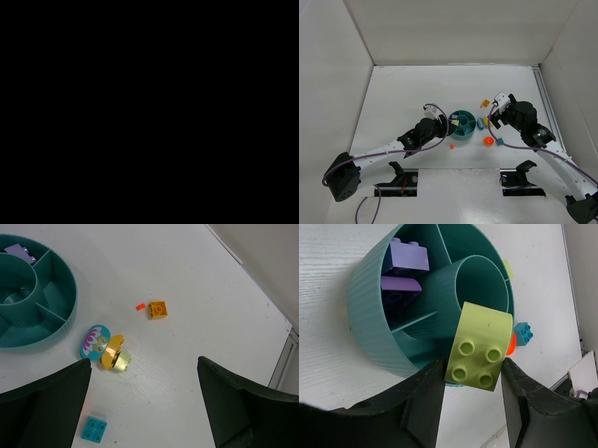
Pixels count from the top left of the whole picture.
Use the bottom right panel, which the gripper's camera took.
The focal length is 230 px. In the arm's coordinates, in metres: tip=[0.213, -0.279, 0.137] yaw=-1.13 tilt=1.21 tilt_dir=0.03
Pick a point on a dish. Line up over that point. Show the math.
Dish: at (369, 311)
Going straight down, the gripper lands at: (472, 361)
Gap right in the picture ≈ -0.049 m
Gap up in the picture ≈ 0.035 m
Picture right, in the arm's axes = (cos(yaw), sin(yaw)) = (cos(-1.13), sin(-1.13)) = (0.427, -0.904)
Picture up, in the arm's axes = (-sin(yaw), cos(yaw)) = (0.904, 0.427)
Move = gap right × picture right + gap up × picture up = -0.049 × (0.427, -0.904) + 0.035 × (0.904, 0.427) = (0.011, 0.059) m
New position = tip + move = (0.213, -0.279) + (0.011, 0.059) = (0.224, -0.220) m
Length of the move = √(0.011² + 0.059²) = 0.060 m
Lined up before the move (within 0.02 m)? 0.060 ≥ 0.02, so no
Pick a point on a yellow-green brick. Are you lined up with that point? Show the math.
Yellow-green brick: at (476, 351)
Going straight down, the gripper lands at: (472, 361)
Gap right in the picture ≈ -0.010 m
Gap up in the picture ≈ 0.005 m
Picture right, in the arm's axes = (cos(yaw), sin(yaw)) = (cos(-1.13), sin(-1.13)) = (0.427, -0.904)
Picture up, in the arm's axes = (-sin(yaw), cos(yaw)) = (0.904, 0.427)
Move = gap right × picture right + gap up × picture up = -0.010 × (0.427, -0.904) + 0.005 × (0.904, 0.427) = (0.000, 0.011) m
New position = tip + move = (0.213, -0.279) + (0.000, 0.011) = (0.213, -0.268) m
Length of the move = √(0.000² + 0.011²) = 0.011 m
Lined up (within 0.02 m)? 0.011 < 0.02, so yes
